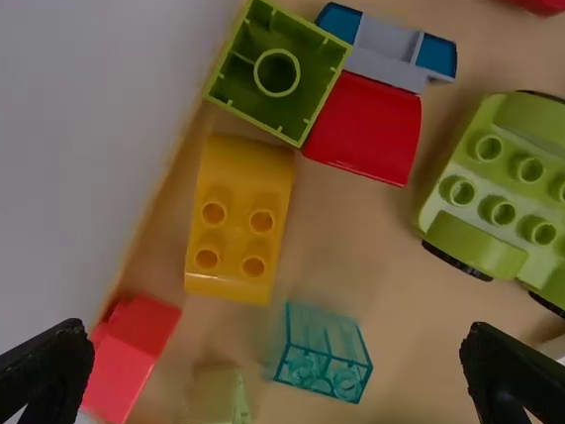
To make the red block seen at [133, 359] bump the yellow curved block seen at [235, 208] by a sideways shove, should the shove go rightward or leftward, as the camera sees it?
rightward

To separate the red block seen at [133, 359] from the gripper, is it good advice to move the red block seen at [133, 359] toward the camera image's right?
no

